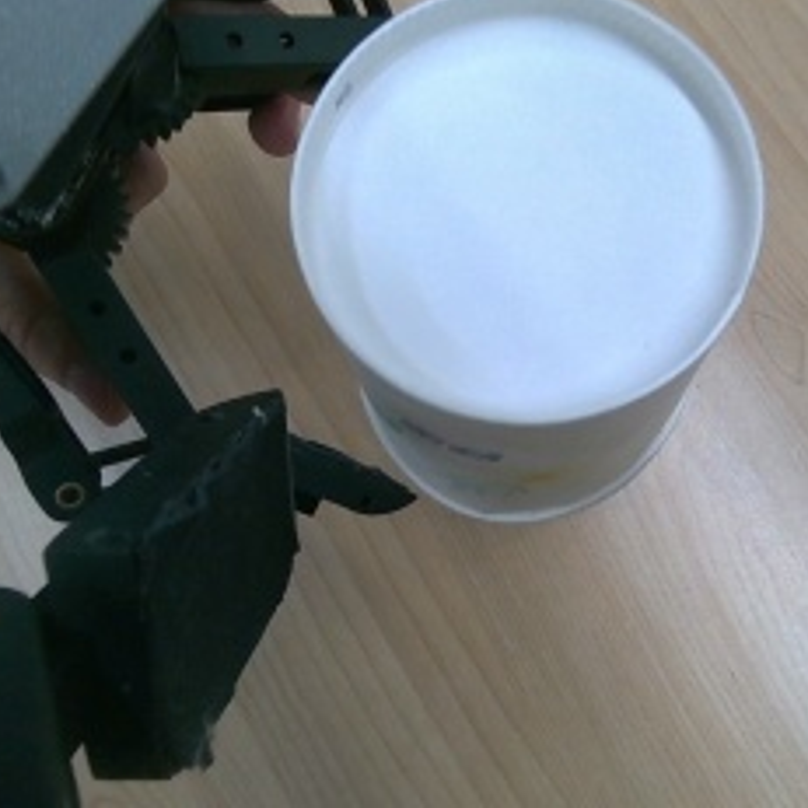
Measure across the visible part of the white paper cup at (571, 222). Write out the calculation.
Real span ≈ 6.3 cm
Endpoints: (338, 333), (752, 137)
Span in the image = sqrt((752 - 338)^2 + (333 - 137)^2) = 458 px
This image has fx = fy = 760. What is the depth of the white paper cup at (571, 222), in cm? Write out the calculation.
Distance from the camera = focal length * real span / span in the image = 760 * 6.3 / 458 = 10.5 cm
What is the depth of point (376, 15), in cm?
16.1
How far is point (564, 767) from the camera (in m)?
0.254
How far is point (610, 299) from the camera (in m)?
0.104
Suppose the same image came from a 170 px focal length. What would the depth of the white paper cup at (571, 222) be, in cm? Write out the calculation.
Distance from the camera = focal length * real span / span in the image = 170 * 6.3 / 458 = 2.3 cm
